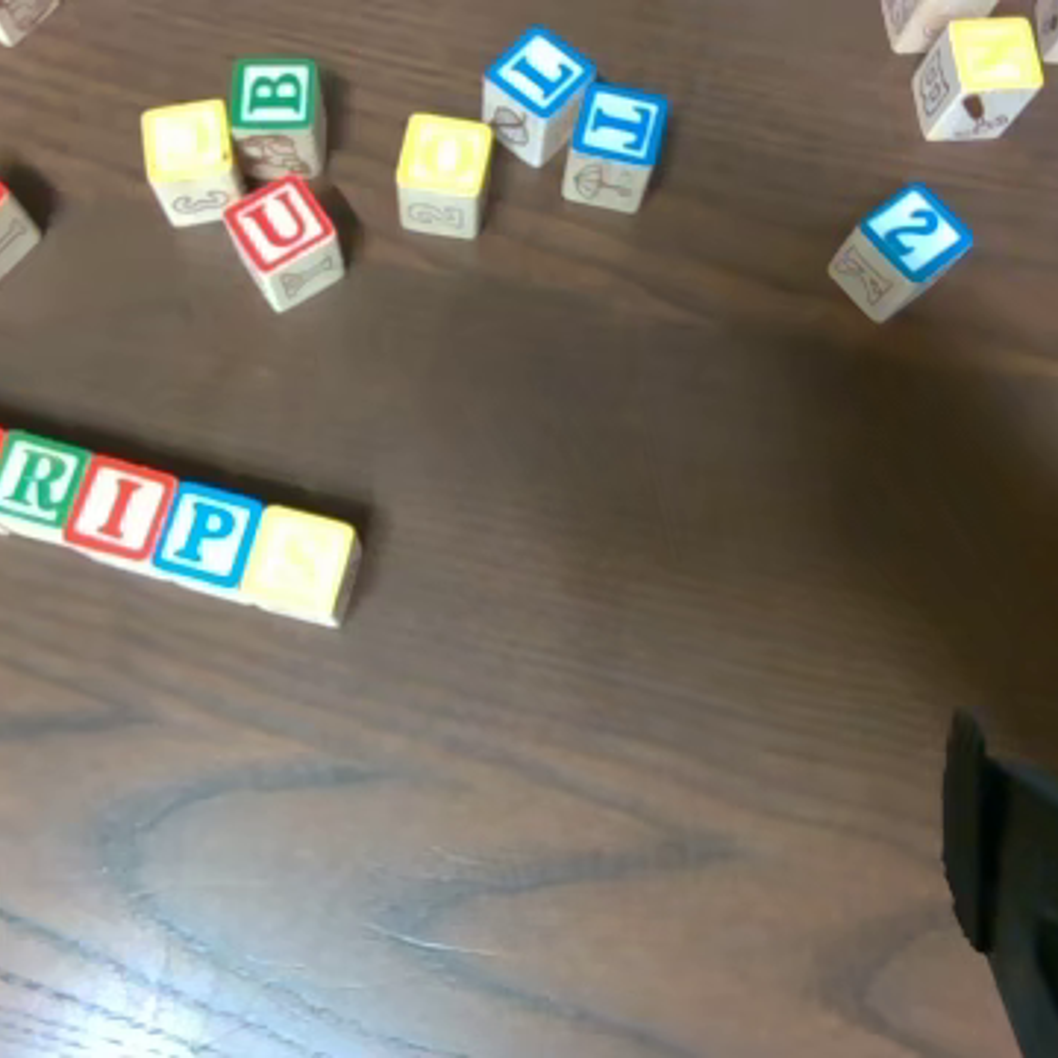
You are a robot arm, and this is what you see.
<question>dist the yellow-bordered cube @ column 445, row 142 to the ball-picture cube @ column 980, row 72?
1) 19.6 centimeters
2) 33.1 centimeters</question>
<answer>1</answer>
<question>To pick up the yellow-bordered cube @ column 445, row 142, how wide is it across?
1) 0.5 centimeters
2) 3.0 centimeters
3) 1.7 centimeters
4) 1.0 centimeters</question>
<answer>2</answer>
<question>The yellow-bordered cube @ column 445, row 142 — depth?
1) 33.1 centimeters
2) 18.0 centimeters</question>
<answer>1</answer>
